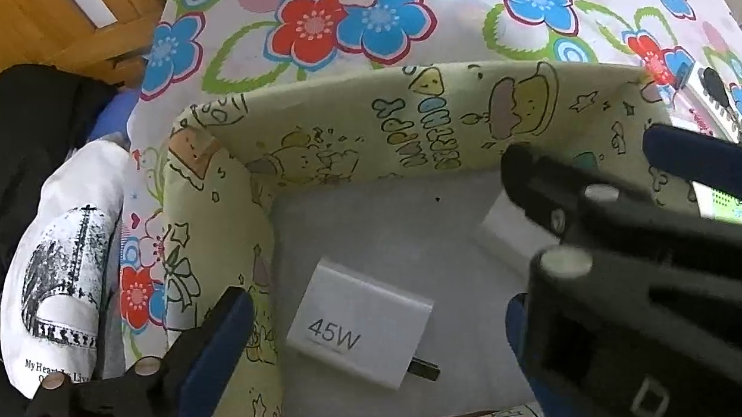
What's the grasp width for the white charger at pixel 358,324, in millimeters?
I'd say 55 millimeters.
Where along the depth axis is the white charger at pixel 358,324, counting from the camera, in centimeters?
I'd estimate 15 centimeters.
